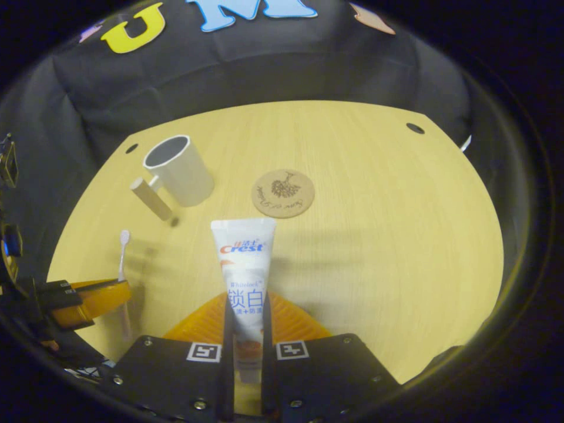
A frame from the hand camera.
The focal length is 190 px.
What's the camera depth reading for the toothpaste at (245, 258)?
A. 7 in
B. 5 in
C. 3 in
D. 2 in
B
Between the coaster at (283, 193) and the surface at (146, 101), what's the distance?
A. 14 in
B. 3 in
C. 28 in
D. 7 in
C
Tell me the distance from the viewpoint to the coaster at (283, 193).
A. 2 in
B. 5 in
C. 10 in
C
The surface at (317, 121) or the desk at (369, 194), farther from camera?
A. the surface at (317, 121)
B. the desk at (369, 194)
A
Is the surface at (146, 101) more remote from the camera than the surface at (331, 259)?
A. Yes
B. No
A
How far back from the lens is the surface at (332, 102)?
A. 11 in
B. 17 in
B
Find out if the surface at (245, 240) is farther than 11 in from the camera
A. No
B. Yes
A
